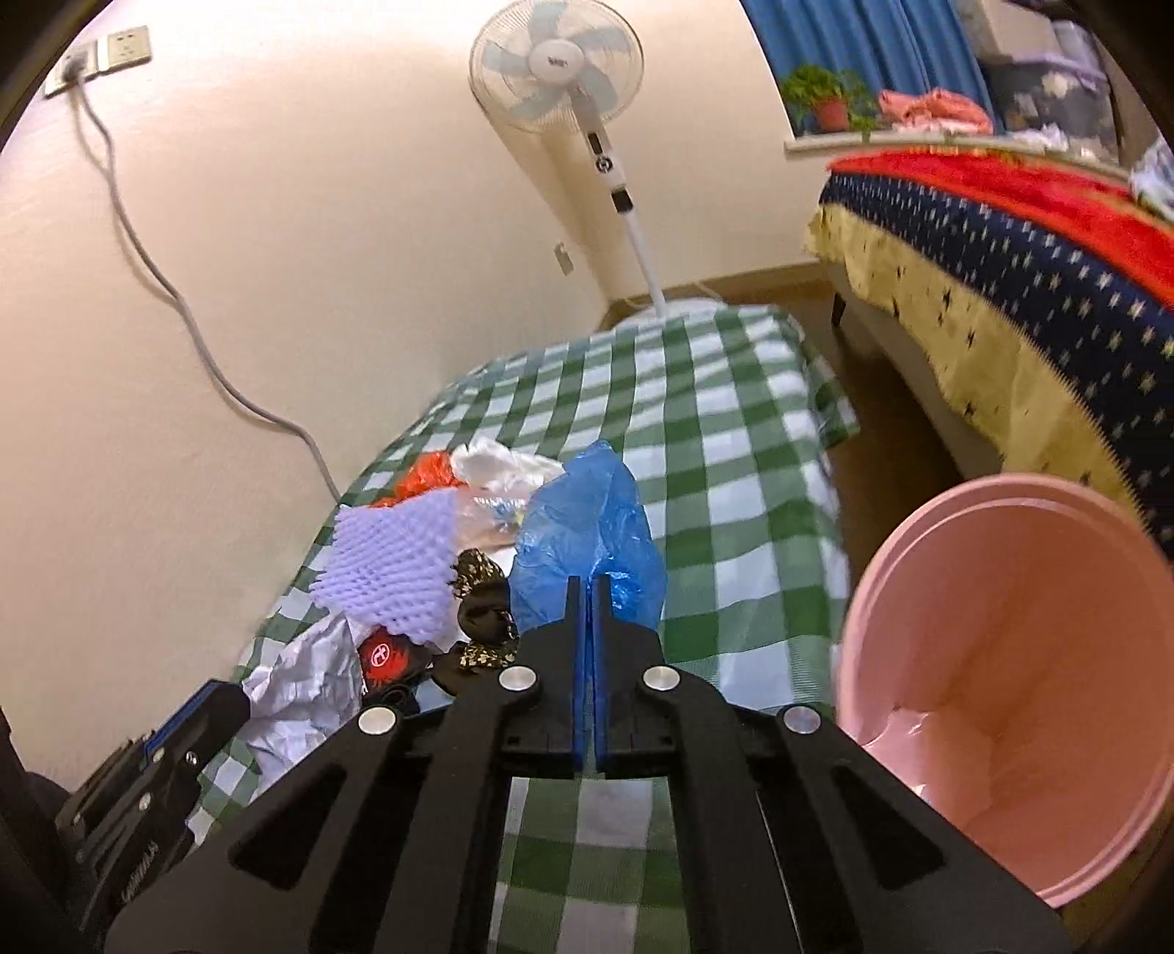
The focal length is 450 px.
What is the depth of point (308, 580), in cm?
35.0
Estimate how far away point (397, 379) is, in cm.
57.5
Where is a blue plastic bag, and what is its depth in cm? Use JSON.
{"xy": [582, 529], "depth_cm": 13.5}
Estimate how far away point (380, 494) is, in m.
0.43
